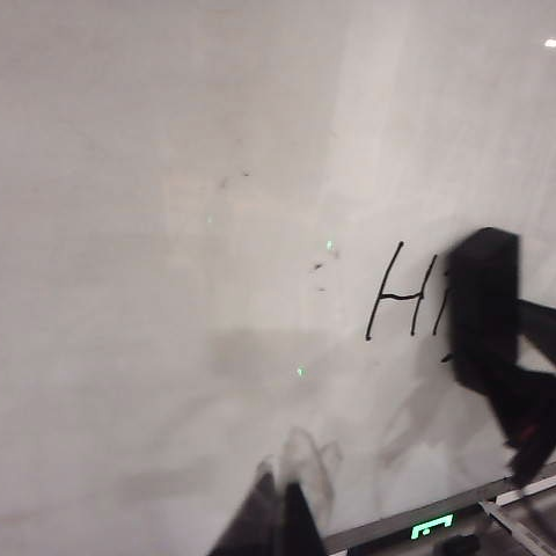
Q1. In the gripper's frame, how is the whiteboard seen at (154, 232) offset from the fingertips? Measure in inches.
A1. 3 in left, then 1 in down, then 7 in forward.

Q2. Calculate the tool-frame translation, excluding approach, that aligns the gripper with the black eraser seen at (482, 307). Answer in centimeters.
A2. 11 cm right, then 11 cm down.

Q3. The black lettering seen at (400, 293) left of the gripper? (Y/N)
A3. N.

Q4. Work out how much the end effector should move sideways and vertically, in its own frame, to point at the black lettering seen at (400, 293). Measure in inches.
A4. 2 in right, then 4 in down.

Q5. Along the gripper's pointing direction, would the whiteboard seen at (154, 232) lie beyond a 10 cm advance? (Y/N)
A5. Y.

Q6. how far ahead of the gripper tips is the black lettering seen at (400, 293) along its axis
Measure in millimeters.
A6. 244 mm.

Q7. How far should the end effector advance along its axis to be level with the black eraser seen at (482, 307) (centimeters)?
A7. 24 cm.

